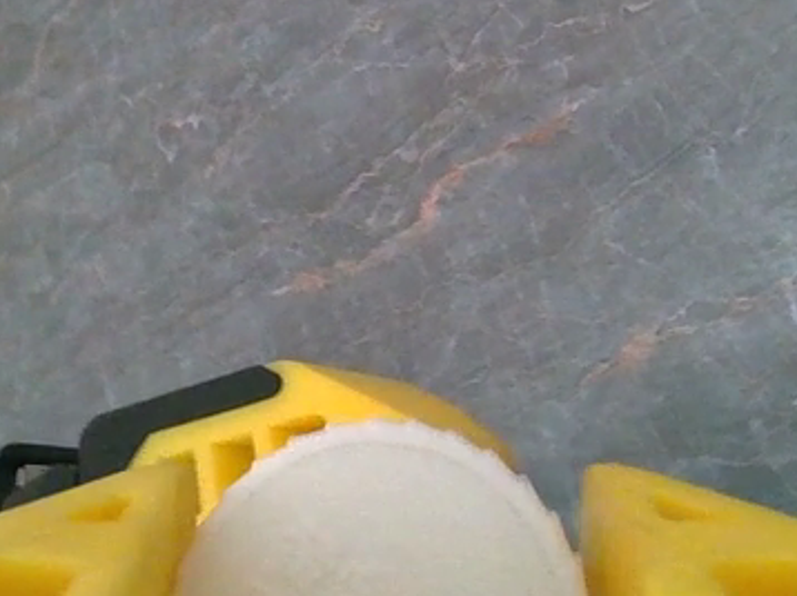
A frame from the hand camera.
Operator: Sideways move to line up with the ribbed white cap located at (384, 590), please. Reply in plain English.
Robot: For the ribbed white cap located at (384, 590): 1mm left.
Operator: How far back from the lens is the ribbed white cap located at (384, 590)? Reply in plain English.
Robot: The depth is 79mm.
